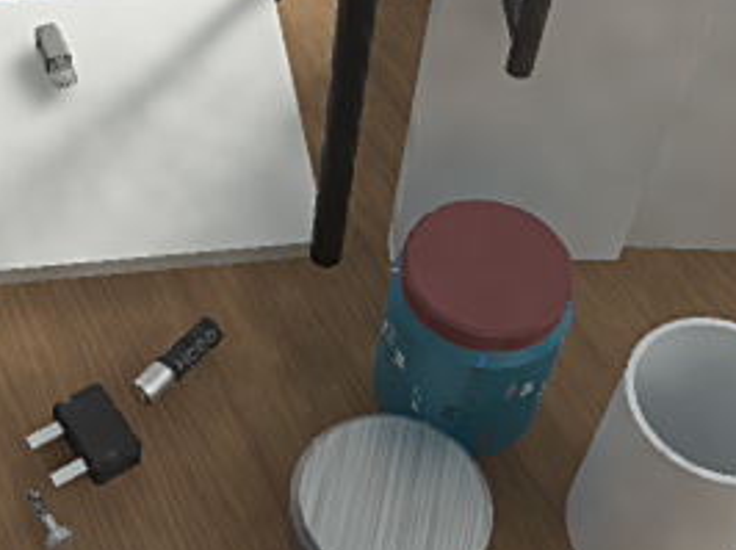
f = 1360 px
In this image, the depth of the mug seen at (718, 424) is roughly 0.605 metres.
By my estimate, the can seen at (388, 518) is 0.574 metres from the camera.
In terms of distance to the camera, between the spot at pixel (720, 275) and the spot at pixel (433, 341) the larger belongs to the spot at pixel (720, 275).
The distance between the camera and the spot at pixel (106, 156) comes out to 0.704 metres.
